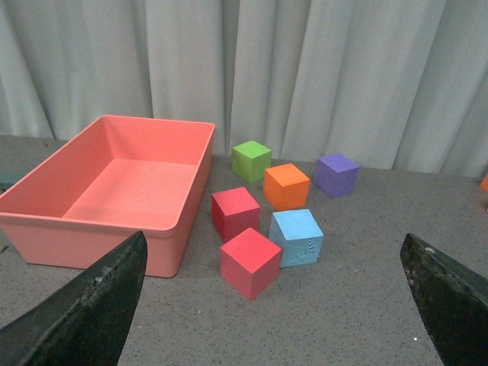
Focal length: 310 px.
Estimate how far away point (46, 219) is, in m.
0.363
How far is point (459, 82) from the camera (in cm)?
59.9
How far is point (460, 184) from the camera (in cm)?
68.6
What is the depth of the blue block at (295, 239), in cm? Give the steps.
Real size: about 8.0 cm
Edges: (292, 210), (299, 264)
Apparent size = sqrt((299 - 292)^2 + (264 - 210)^2) = 54 px
Depth = focal length * real size / apparent size = 310 * 8.0 / 54 = 45.9 cm
